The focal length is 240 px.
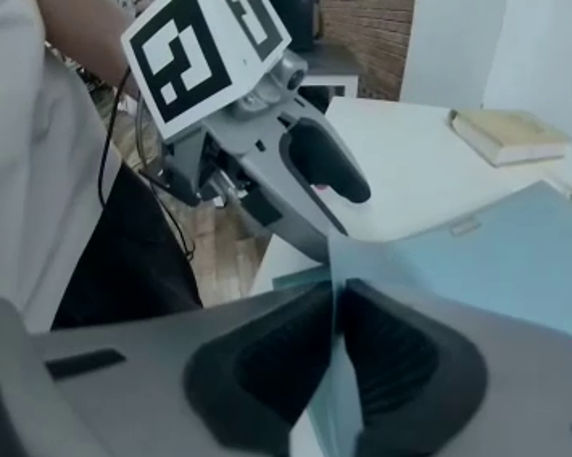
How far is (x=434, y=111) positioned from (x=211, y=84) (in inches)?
21.85

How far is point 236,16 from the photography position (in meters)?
0.088

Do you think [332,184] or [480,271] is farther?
[332,184]

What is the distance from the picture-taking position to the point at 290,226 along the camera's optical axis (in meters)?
0.146

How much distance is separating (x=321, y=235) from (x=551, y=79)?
0.844 meters

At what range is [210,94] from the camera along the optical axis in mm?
101

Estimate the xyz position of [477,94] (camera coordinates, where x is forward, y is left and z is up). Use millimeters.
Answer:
(471, -538, 356)

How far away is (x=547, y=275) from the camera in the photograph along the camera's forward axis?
4.99 inches

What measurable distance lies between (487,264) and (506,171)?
0.277 m

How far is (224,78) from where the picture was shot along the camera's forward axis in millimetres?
95

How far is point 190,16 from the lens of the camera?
8.0cm

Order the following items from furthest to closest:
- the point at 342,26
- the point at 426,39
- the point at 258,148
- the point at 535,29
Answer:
the point at 342,26 > the point at 426,39 > the point at 535,29 > the point at 258,148

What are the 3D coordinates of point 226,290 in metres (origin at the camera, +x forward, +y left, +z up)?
(1.135, 0.267, -0.281)

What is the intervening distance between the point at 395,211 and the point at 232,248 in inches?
42.32

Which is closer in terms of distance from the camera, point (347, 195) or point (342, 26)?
point (347, 195)

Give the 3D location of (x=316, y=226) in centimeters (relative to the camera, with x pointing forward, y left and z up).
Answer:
(14.2, -1.7, 0.1)

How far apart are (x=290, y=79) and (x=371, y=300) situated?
14.2cm

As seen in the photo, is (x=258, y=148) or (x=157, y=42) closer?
(x=157, y=42)

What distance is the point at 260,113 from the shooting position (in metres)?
0.135

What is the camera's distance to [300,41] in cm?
97.3

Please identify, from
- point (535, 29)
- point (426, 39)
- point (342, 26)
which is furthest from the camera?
point (342, 26)

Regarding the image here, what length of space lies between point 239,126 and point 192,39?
0.053 m

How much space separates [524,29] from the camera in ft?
0.970
